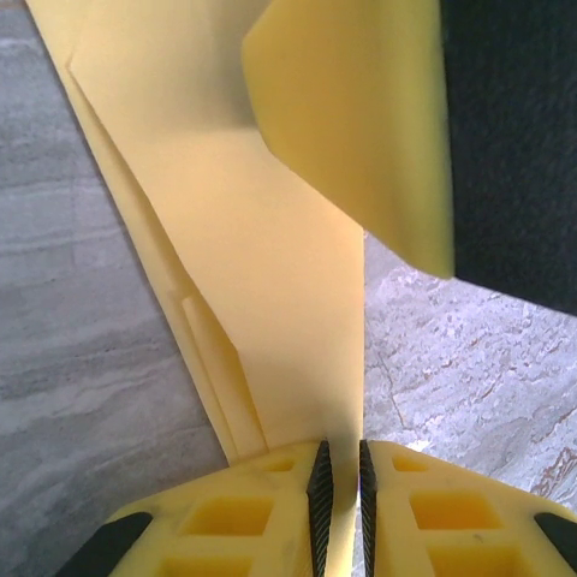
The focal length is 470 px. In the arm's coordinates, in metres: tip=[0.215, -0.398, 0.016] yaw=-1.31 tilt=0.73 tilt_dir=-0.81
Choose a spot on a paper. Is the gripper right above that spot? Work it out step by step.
Paper: pixel (253, 263)
Spot straight below the gripper: (333, 461)
Error right in the picture ≈ -0.018 m
Error up in the picture ≈ 0.041 m
Picture right, in the arm's axes = (cos(yaw), sin(yaw)) = (cos(-1.31), sin(-1.31)) = (0.258, -0.966)
Picture up, in the arm's axes = (-sin(yaw), cos(yaw)) = (0.966, 0.258)
Move = error right × picture right + error up × picture up = -0.018 × (0.258, -0.966) + 0.041 × (0.966, 0.258) = (0.035, 0.028) m
Target = tip + move = (0.215, -0.398) + (0.035, 0.028) = (0.250, -0.370) m
Length of the move = √(0.035² + 0.028²) = 0.045 m
Lined up (within 0.02 m)? 0.045 ≥ 0.02, so no
